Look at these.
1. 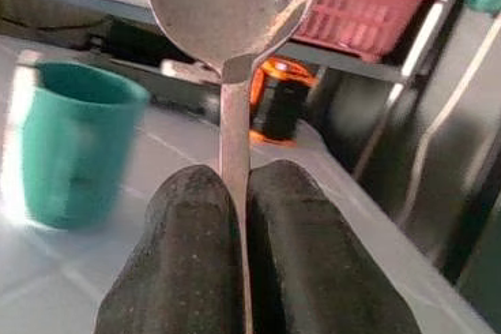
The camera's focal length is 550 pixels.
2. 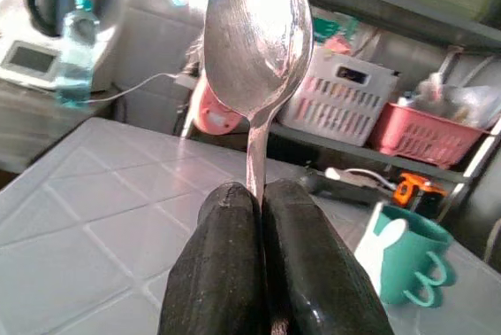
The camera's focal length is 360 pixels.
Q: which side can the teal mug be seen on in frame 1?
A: Left.
